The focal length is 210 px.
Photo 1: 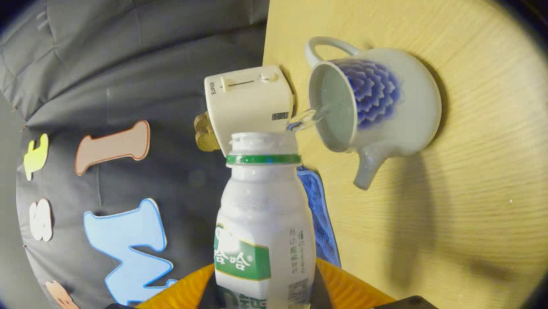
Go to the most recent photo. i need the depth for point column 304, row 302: approximately 9.4 cm
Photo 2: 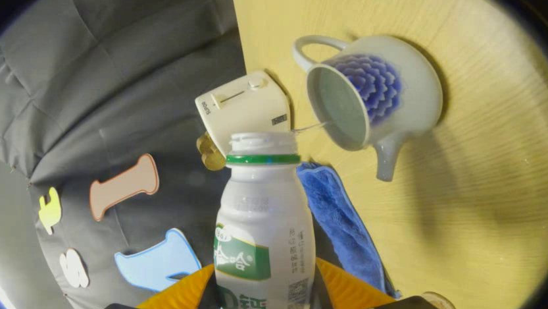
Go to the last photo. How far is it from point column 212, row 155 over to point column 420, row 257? approximately 43.4 cm
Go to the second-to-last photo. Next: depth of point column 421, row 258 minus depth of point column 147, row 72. approximately -41.9 cm
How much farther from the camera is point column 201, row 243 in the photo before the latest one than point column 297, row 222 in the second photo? 36.8 cm
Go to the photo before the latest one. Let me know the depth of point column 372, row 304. approximately 6.8 cm
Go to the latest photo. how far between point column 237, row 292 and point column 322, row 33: approximately 29.9 cm
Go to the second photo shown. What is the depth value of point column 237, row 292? approximately 8.7 cm
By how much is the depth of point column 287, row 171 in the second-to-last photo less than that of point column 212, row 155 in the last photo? 32.5 cm
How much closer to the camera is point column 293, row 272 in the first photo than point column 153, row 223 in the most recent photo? 40.5 cm
